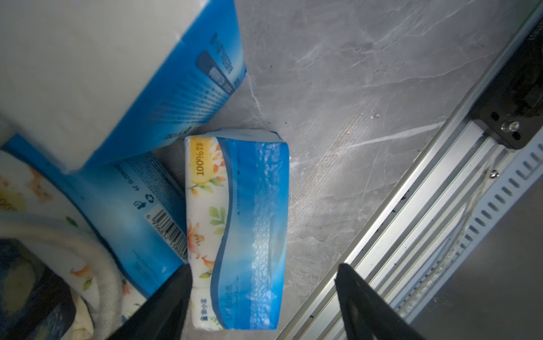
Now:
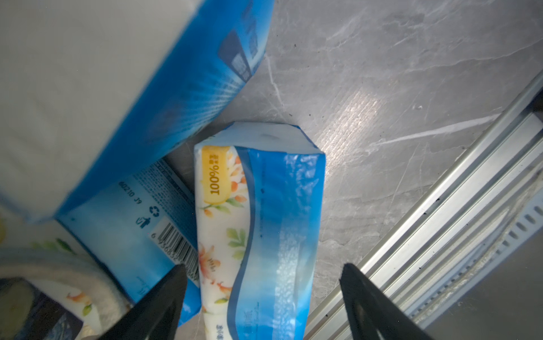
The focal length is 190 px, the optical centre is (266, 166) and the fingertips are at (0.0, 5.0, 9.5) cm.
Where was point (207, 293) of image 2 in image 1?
[193, 268]
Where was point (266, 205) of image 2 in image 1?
[241, 185]
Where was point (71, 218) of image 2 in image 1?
[81, 196]
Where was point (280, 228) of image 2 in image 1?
[253, 205]
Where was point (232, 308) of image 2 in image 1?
[214, 282]
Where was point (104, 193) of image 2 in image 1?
[108, 177]
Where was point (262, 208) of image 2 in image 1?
[238, 187]
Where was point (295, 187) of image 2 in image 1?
[264, 169]
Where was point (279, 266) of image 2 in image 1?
[254, 240]
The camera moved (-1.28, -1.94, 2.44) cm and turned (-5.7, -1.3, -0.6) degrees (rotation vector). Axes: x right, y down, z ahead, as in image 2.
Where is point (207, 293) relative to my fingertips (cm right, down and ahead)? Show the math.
In image 1: (193, 268)
Lens distortion: small
Corrected for the turn = (193, 268) rotated by (5.7, 1.3, 0.6) degrees = (200, 243)
Disparity in y = 243 − 293 = -50 px
Pixels from centre = 243 − 166 = 77 px
Depth = (focal length × move down − pixels from centre × move ahead) / disparity = (190 × (-1.94) − 77 × 2.44) / (-50) = (-368.6 − 187.88) / (-50) = -556.48 / (-50) = 11.1 cm
Right of the camera ≈ -3.4 cm
Down from the camera ≈ 6.9 cm
Offset = (right, down, depth) − fingertips = (-3.4, 6.9, 11.1) − (0.0, 5.0, 9.5) = (-3.4, 1.9, 1.6) cm
Between the fingers? no
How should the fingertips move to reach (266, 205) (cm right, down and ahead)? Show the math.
In image 1: (241, 185)
Lens distortion: small
Corrected for the turn = (241, 185) rotated by (5.7, 1.3, 0.6) degrees = (245, 166)
Disparity in y = 166 − 205 = -39 px
Pixels from centre = 166 − 166 = 0 px
Depth = (focal length × move down − pixels from centre × move ahead) / disparity = (190 × (-1.94) − 0 × 2.44) / (-39) = (-368.6 − 0) / (-39) = -368.6 / (-39) = 9.5 cm
Right of the camera = (x − centre x) × depth / focal length = (266 − 266) × 9.5 / 190 = 0.0 cm
Down from the camera = (y − centre y) × depth / focal length = (205 − 166) × 9.5 / 190 = 1.9 cm
Offset = (right, down, depth) − fingertips = (0.0, 1.9, 9.5) − (0.0, 5.0, 9.5) = (0.0, -3.1, 0.0) cm
Between the fingers? no
